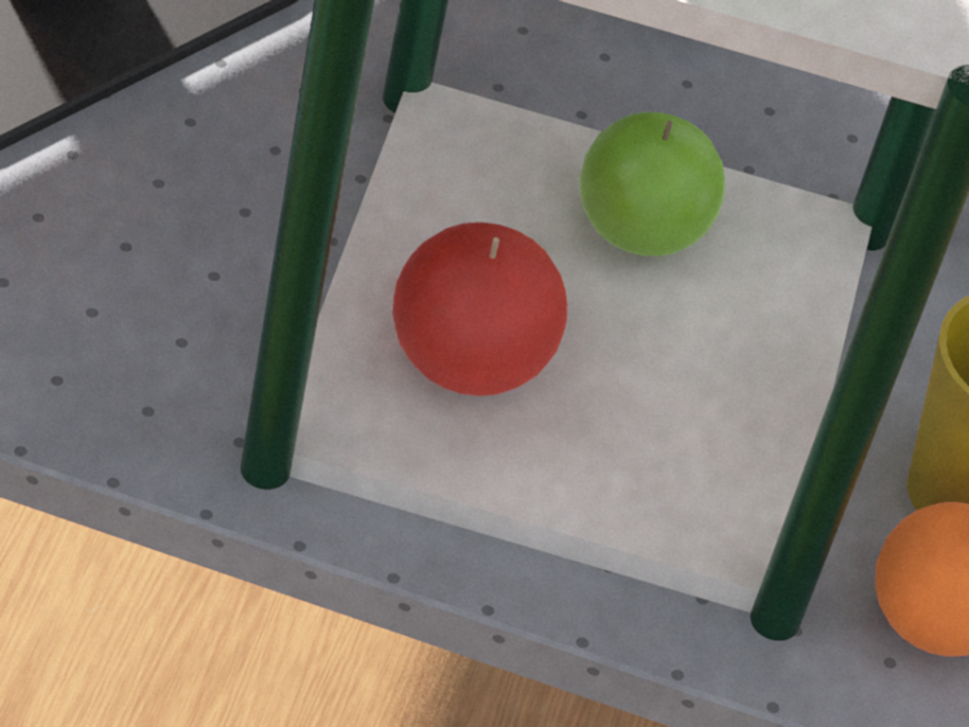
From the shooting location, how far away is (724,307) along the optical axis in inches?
58.78

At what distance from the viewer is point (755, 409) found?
1.459 meters

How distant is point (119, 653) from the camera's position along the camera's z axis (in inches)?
87.35

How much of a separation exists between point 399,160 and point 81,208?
0.471 ft

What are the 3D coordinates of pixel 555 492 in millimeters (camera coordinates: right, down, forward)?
(30, 54, 1413)

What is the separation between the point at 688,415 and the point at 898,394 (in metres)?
0.106

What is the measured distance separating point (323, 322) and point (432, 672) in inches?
32.50

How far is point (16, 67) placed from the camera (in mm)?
1527

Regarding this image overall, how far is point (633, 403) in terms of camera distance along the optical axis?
1.450 m

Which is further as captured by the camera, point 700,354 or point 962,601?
point 700,354

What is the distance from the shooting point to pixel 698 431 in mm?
1446

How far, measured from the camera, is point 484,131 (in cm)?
153.8

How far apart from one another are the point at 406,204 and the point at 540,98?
0.363 feet

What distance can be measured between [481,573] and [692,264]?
19.2 cm

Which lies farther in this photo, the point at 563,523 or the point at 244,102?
the point at 244,102

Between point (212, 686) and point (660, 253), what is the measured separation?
2.672ft

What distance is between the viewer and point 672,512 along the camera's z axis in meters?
1.416

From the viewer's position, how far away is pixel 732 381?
1.467 m

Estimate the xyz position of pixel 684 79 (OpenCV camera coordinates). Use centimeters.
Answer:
(9.4, -13.4, 160.1)

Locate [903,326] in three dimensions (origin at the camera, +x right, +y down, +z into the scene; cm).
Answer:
(15.4, -1.4, 124.6)
